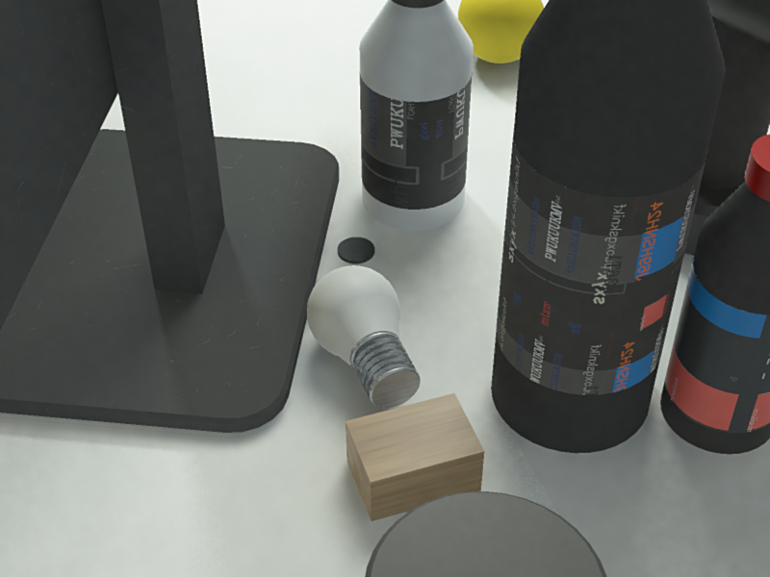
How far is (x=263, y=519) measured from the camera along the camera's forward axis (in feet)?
1.697

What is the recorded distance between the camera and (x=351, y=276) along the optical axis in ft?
1.852

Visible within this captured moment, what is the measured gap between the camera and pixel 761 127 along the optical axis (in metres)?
0.610

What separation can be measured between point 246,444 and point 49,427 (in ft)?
0.308

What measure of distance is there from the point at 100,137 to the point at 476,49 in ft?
0.798

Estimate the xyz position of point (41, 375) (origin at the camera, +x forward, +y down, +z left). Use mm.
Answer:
(566, 42, 164)

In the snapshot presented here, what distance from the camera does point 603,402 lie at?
521mm

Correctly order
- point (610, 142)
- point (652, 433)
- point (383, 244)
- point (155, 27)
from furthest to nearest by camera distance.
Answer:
point (383, 244) > point (652, 433) > point (155, 27) > point (610, 142)

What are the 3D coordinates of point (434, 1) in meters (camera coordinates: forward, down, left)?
(0.581, -0.141, -0.024)

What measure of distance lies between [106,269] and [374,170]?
0.499 feet

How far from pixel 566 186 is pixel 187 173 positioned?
0.198m

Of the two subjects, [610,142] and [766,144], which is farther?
[766,144]

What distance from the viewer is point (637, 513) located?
0.519 meters

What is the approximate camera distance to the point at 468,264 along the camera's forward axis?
2.094ft

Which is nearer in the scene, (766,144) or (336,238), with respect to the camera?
(766,144)

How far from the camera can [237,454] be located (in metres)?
0.544

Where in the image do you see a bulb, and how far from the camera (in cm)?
[364, 332], 55.1 cm

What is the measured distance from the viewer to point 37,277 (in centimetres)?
61.7
